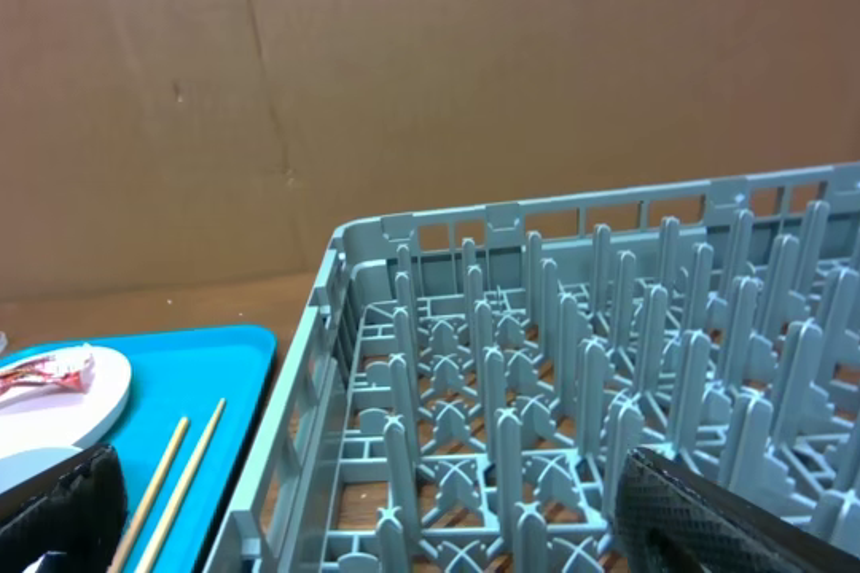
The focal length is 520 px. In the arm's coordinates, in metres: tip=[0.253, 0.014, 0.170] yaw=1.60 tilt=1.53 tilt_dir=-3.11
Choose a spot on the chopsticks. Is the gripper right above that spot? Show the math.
Chopsticks: pixel (164, 463)
Going straight down, the gripper lands: below the image
Gap right in the image ~ -0.171 m
Gap up in the image ~ 0.197 m
Image right, in the arm's axes = (cos(yaw), sin(yaw)) = (cos(1.60), sin(1.60)) = (-0.029, 1.000)
Image up, in the arm's axes = (-sin(yaw), cos(yaw)) = (-1.000, -0.029)
Move = gap right * image right + gap up * image up = -0.171 * (-0.029, 1.000) + 0.197 * (-1.000, -0.029) = (-0.192, -0.177) m
Goal = tip + move = (0.253, 0.014) + (-0.192, -0.177) = (0.061, -0.163) m
Distance to move = sqrt((-0.192)**2 + (-0.177)**2) = 0.261 m
Lined up (within 0.02 m)? 0.261 >= 0.02, so no
